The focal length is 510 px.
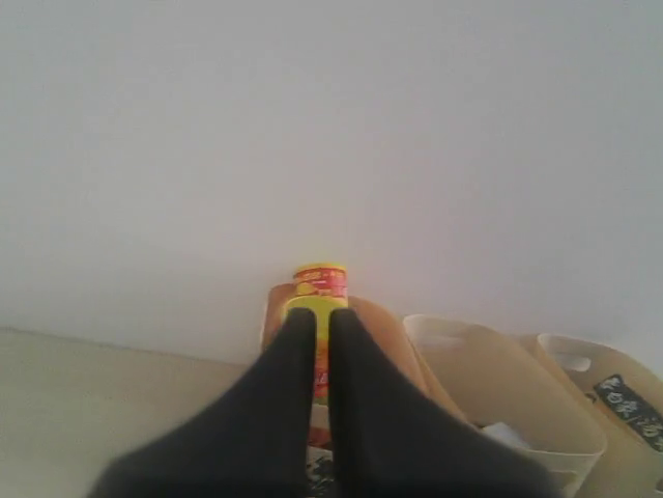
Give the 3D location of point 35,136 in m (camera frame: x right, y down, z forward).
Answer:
(-0.334, -0.102, 0.587)

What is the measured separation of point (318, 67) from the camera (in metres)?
0.587

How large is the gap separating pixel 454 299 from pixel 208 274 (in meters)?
0.346

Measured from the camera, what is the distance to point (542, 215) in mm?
690

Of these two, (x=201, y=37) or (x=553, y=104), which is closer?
(x=201, y=37)

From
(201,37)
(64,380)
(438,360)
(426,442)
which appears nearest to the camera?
(426,442)

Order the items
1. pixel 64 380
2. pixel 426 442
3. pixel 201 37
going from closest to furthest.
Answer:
1. pixel 426 442
2. pixel 201 37
3. pixel 64 380

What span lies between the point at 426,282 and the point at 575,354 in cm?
28.1

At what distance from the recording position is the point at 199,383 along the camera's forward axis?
676 mm

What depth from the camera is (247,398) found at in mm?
75

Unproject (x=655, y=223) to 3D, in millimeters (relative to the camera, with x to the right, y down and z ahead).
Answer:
(449, -3, 710)

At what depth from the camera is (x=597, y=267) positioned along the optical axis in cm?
73.1

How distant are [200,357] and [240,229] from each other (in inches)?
8.12

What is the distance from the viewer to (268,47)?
57.4 cm

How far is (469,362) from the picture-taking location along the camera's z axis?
74.4cm

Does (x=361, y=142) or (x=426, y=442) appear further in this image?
(x=361, y=142)

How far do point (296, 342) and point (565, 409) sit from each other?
24.16 inches

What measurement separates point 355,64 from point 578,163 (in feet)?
1.045

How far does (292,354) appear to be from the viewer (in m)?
0.091

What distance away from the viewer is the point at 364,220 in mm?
669

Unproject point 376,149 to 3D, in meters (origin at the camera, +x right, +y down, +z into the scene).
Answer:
(0.059, -0.094, 0.633)

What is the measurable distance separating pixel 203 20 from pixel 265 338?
1.163ft
